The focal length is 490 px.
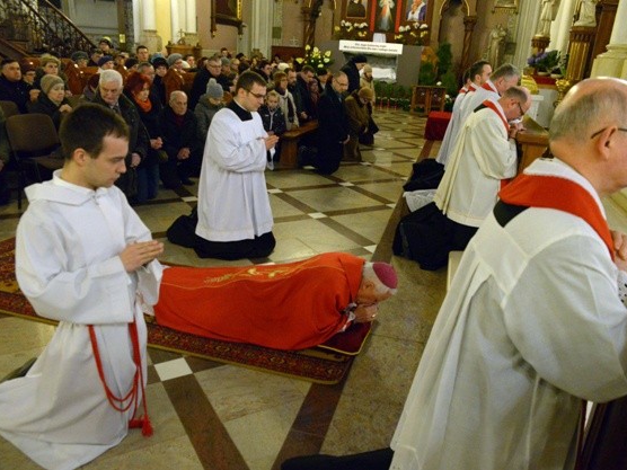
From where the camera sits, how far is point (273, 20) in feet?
63.5

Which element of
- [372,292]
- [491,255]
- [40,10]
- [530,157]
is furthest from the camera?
[40,10]

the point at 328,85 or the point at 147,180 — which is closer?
the point at 147,180

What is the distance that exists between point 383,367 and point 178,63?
8.20m

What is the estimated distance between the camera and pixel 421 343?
10.8 feet

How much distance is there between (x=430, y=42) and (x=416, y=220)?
16.2 meters

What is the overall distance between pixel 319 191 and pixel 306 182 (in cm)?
56

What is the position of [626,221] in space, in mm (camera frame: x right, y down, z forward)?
(2604, -112, 4029)

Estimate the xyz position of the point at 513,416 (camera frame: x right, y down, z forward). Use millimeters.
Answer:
(562, 510, 1368)

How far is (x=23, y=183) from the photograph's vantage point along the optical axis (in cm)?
604

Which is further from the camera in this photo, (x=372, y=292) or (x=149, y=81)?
(x=149, y=81)

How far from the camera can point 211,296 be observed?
3233 millimetres

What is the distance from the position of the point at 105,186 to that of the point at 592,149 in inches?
71.5

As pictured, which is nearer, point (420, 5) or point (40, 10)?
point (40, 10)

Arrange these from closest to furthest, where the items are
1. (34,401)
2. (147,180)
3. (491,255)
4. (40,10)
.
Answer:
1. (491,255)
2. (34,401)
3. (147,180)
4. (40,10)

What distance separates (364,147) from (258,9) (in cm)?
1119

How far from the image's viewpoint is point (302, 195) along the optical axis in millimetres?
6732

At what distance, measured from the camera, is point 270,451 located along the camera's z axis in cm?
235

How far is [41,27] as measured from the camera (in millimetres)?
12696

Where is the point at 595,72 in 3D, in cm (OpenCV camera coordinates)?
(340, -195, 584)

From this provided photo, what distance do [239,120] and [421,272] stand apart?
2.14 m

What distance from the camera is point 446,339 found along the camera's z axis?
1.48 m

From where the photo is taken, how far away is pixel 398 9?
61.9ft
